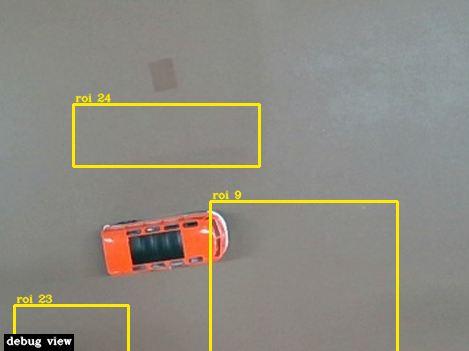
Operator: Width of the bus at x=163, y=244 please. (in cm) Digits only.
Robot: 4.9
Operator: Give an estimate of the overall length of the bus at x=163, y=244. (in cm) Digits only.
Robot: 12.0
